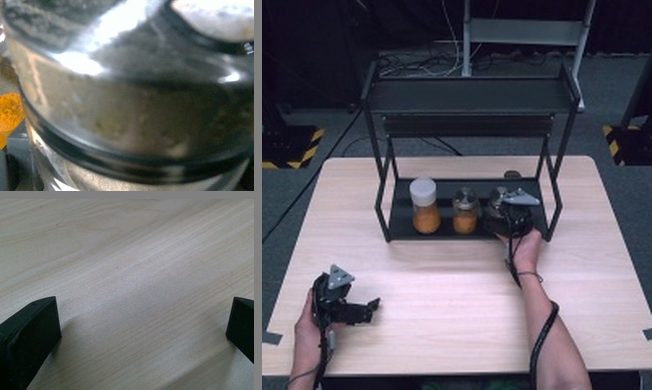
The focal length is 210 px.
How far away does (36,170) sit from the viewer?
7.0cm

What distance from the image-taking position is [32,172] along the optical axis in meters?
0.069

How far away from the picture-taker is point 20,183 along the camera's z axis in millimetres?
69

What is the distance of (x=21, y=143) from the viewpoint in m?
0.068

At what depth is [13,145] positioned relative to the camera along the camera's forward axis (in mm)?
68

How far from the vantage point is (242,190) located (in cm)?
8.0

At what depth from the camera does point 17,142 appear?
0.223ft

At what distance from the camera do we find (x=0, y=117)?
0.276ft

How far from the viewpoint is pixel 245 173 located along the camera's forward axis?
7.7 cm
